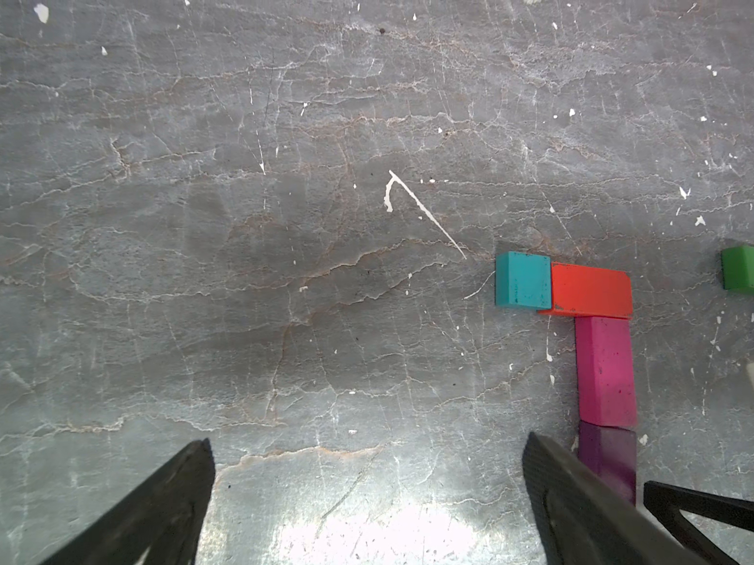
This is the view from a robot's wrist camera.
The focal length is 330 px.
| gripper tip distance to the long pink block near (604, 339) | 181mm |
| lateral correction for the purple block near (607, 452) | right |
| the teal block near (523, 271) vertical misalignment, end effector frame | up 3mm |
| the green block near (749, 276) depth from viewpoint | 239mm |
| TCP lateral offset to the teal block near (523, 271) | right 93mm |
| the teal block near (523, 271) distance from viewpoint | 196mm |
